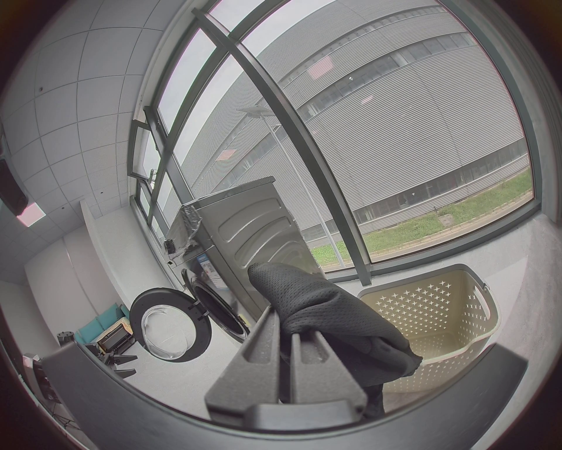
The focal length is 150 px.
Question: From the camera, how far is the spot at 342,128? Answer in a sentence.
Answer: The estimated depth of the spot at 342,128 from the camera is 717 millimetres.

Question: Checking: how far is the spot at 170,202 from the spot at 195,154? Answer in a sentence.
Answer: The spot at 170,202 and the spot at 195,154 are 1193 millimetres apart.

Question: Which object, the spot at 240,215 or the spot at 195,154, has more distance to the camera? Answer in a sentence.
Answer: Comparing the spot at 195,154 and the spot at 240,215, the more distant object is the spot at 195,154.

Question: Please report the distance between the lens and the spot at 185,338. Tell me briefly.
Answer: The spot at 185,338 is at a depth of 574 millimetres.

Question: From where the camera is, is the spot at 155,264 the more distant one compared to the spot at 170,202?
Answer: Yes

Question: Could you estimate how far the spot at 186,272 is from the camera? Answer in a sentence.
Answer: Looking through the camera, the spot at 186,272 is about 557 millimetres away.

